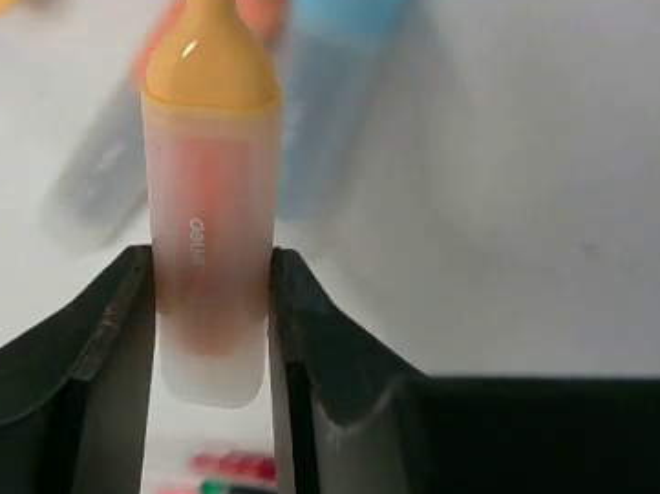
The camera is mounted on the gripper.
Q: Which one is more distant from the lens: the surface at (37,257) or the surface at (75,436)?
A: The surface at (37,257).
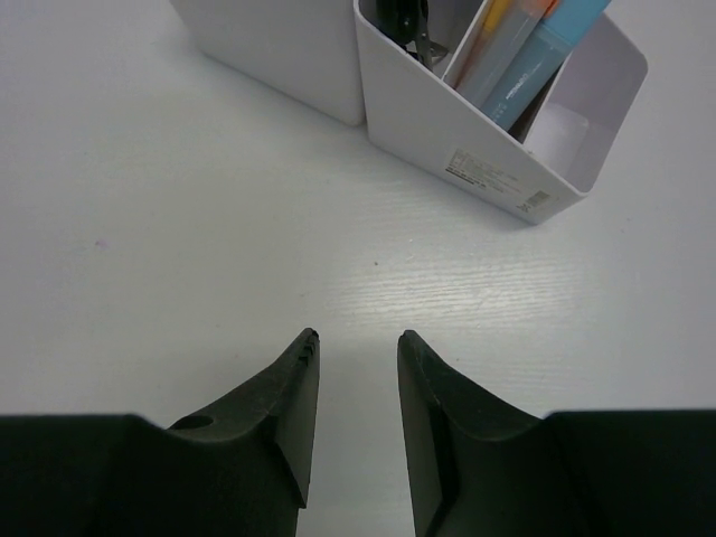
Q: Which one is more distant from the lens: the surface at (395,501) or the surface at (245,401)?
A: The surface at (395,501).
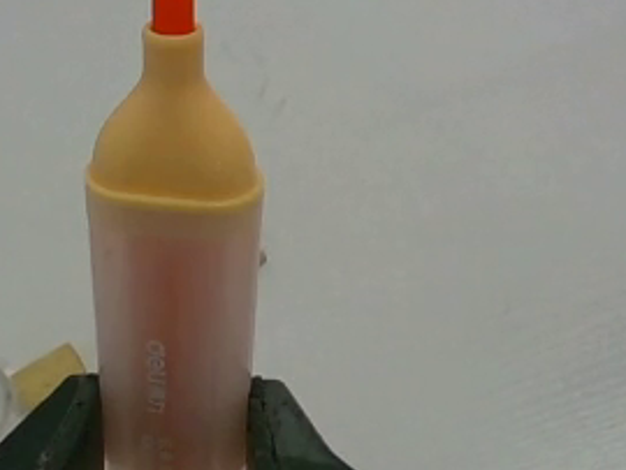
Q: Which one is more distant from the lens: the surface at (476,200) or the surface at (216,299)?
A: The surface at (476,200).
